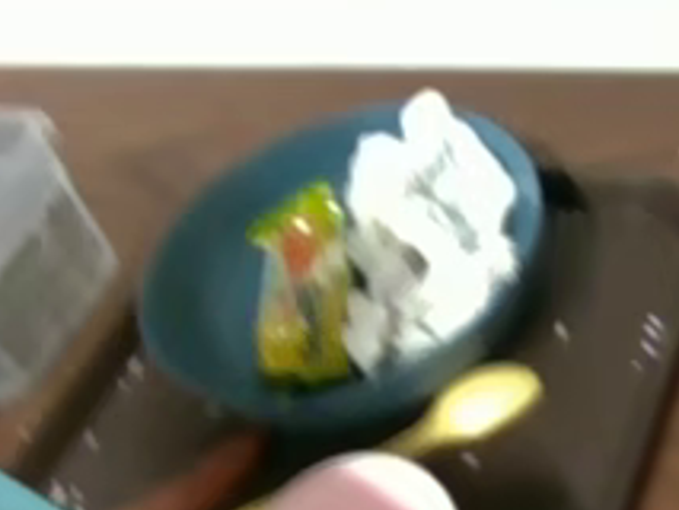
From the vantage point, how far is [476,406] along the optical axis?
46.1cm

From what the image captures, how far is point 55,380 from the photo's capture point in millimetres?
585

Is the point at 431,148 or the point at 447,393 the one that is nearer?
the point at 447,393

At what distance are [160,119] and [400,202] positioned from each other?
28.8 cm

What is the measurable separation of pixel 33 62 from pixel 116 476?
43.0cm

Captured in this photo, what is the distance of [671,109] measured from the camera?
571 millimetres

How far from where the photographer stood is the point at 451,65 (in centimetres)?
66.6

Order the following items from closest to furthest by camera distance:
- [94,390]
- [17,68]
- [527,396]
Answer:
[527,396]
[94,390]
[17,68]

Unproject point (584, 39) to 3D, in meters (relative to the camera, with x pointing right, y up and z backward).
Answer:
(0.144, 0.126, -0.605)

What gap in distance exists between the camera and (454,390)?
18.48 inches

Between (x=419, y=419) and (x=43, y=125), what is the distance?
0.26 m

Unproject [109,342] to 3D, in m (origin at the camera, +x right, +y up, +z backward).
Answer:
(-0.118, -0.048, -0.582)

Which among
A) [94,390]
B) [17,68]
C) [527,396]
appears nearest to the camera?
[527,396]

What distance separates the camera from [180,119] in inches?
28.89

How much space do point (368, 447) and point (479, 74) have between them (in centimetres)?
27.8

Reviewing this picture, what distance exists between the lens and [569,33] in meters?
0.61

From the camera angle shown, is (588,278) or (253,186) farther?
(253,186)

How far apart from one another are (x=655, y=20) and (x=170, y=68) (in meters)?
0.36

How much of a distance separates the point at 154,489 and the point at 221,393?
0.06m

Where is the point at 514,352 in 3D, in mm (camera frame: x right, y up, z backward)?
(83, -46, -484)

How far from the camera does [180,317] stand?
53.5 centimetres

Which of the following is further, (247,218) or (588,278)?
(247,218)

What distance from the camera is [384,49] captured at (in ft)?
2.24
